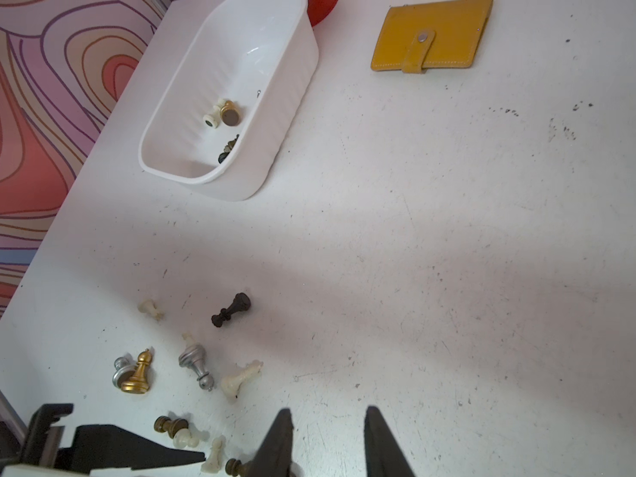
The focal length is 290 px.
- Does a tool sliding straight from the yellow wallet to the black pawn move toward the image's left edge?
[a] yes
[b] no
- a
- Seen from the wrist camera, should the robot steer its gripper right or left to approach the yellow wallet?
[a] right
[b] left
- a
